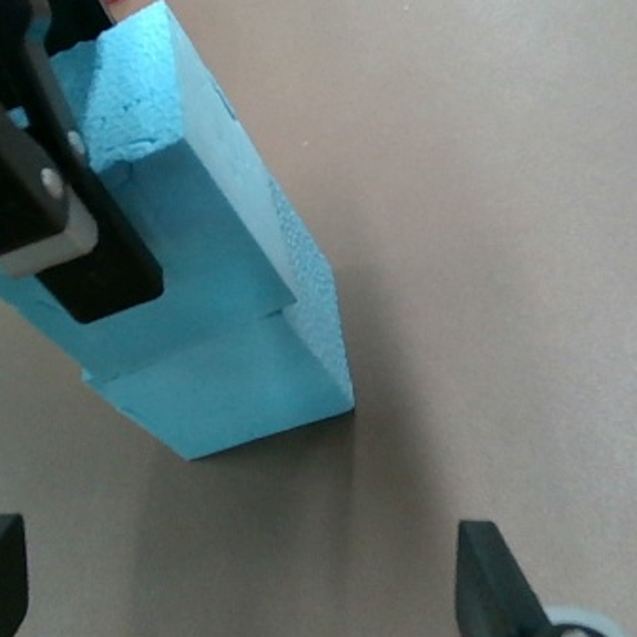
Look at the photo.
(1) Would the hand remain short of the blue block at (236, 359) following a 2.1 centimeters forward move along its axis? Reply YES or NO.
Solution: YES
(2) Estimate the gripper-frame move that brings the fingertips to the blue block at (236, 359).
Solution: left 0.5 centimeters, up 3.0 centimeters and forward 4.2 centimeters
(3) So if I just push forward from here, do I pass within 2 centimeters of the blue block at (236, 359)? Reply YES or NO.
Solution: NO
